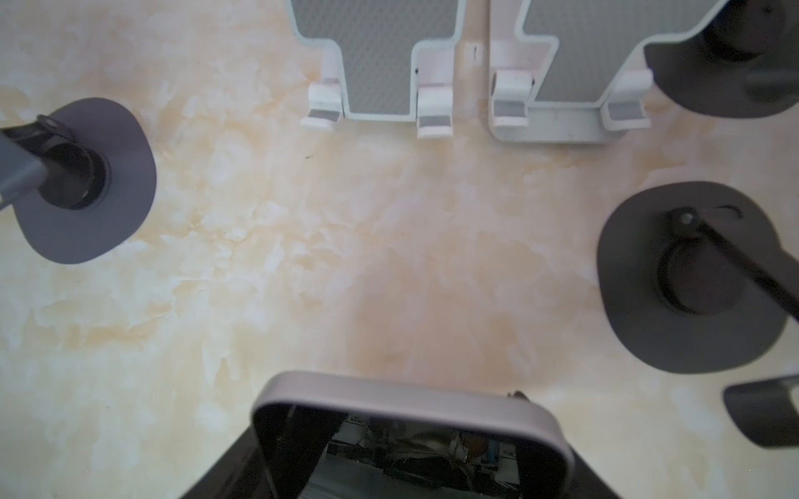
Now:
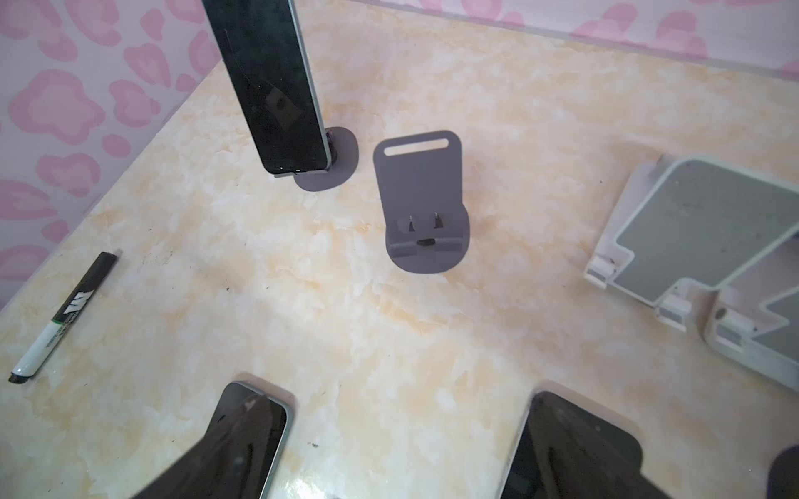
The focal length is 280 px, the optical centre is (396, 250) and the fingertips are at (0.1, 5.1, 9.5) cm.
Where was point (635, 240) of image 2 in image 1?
[324, 17]
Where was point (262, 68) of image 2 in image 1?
out of view
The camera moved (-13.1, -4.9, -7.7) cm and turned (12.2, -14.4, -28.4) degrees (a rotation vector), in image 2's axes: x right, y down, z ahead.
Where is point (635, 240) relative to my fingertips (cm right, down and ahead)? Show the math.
Match in image 1: (324, 17)
Lens distortion: small
Corrected for the turn = (324, 17) rotated by (-12.2, 14.4, 28.4) degrees = (489, 111)
Disparity in x = 489 − 635 = -146 px
Pixels from centre = 489 − 396 = 93 px
Depth = (focal length × move right − pixels from centre × move ahead) ÷ disparity = (280 × (-13.1) − 93 × (-7.7)) ÷ (-146) = (-3668 − (-716.1)) ÷ (-146) = -2951.9 ÷ (-146) = 20.2 cm
Right of the camera = (x − centre x) × depth ÷ focal length = (635 − 396) × 20.2 ÷ 280 = 17.2 cm
Down from the camera = (y − centre y) × depth ÷ focal length = (240 − 250) × 20.2 ÷ 280 = -0.7 cm
Offset = (right, down, depth) − fingertips = (17.2, -0.7, 20.2) − (0.1, 5.1, 9.5) = (17.1, -5.8, 10.7) cm
Would closing now pinch that exact spot? no
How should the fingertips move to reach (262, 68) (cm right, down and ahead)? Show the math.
Match in image 1: out of view, so can't triangulate
Estimated depth ≈ 23.1 cm
Right of the camera ≈ -11.0 cm
Down from the camera ≈ -14.0 cm
Offset = (right, down, depth) − fingertips = (-11.0, -14.0, 23.1) − (0.1, 5.1, 9.5) = (-11.1, -19.1, 13.6) cm
Would closing now pinch that exact spot? no
